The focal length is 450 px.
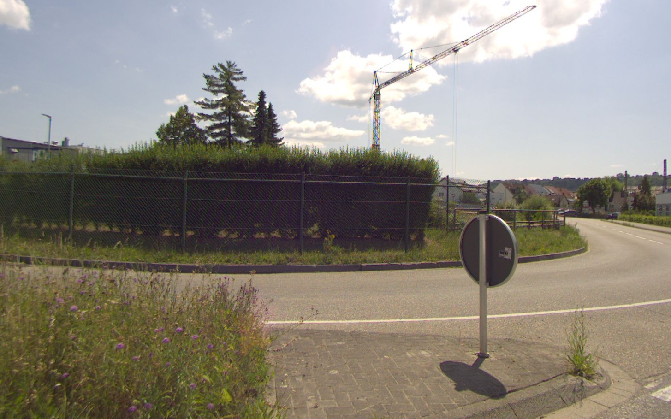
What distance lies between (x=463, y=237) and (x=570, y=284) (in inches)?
198

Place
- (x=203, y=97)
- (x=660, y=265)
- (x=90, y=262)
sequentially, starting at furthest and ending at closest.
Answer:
1. (x=203, y=97)
2. (x=660, y=265)
3. (x=90, y=262)

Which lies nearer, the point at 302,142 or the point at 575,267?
the point at 575,267

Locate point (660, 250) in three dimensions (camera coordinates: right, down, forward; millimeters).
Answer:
(10980, 1303, 15953)

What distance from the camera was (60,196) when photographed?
1300 centimetres

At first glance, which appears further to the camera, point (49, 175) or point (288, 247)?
point (49, 175)

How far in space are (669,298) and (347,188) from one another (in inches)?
305

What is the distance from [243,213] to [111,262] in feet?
12.3

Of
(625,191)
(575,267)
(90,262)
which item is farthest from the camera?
(625,191)

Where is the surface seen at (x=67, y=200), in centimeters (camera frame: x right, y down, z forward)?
(-649, -20, 1069)

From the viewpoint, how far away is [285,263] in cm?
1015

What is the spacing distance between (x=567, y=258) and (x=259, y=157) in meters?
8.91

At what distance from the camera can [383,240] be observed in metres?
13.0

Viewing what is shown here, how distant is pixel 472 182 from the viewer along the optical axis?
13.2 m

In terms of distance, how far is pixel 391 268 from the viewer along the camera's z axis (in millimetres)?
10076

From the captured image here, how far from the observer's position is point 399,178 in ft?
45.4

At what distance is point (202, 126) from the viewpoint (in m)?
57.4

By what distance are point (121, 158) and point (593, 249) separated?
15.4 metres

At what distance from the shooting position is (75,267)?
8743 mm

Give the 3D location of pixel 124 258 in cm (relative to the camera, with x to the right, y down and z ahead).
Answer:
(-463, 104, 981)

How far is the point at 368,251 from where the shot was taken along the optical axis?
11.2m

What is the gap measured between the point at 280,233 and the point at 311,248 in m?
1.88

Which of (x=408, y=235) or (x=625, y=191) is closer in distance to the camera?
(x=408, y=235)
